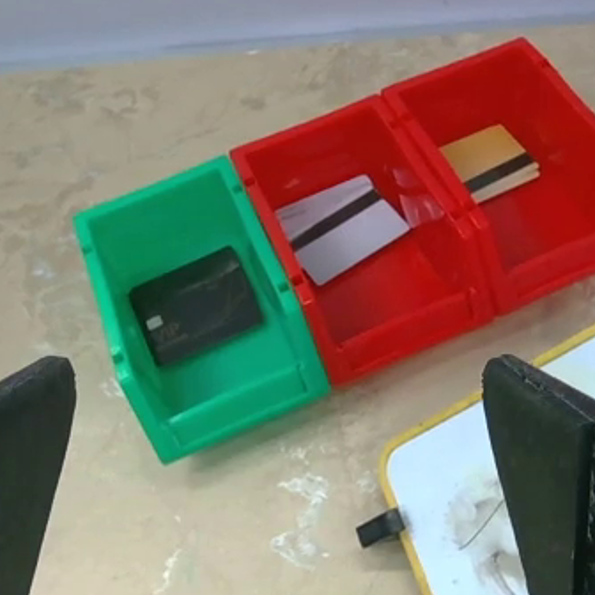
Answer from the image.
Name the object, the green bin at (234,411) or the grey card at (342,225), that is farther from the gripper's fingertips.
The grey card.
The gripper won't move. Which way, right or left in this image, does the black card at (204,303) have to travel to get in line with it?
Right.
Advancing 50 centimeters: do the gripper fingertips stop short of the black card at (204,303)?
No.
